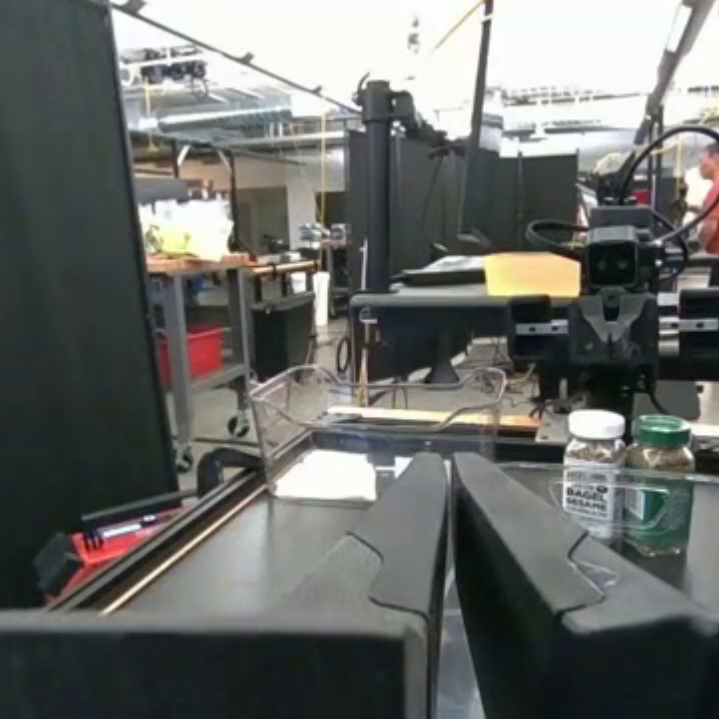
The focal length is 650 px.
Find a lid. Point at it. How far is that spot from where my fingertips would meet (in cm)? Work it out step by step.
Where the fingertips would meet: at (449, 478), depth ≈ 11.0 cm
Lid: at (594, 422), depth ≈ 53.0 cm
Forward = object depth − fingertip depth = 53.0 − 11.0 = 42.0 cm
Right of the fingertips ≈ 15.8 cm
Down from the fingertips ≈ 2.8 cm
Total distance = √(forward² + right² + down²) = √(42.0² + 15.8² + 2.8²) = 45.0 cm
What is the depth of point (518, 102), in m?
4.102
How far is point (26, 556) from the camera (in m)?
1.654
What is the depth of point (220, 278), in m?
3.454
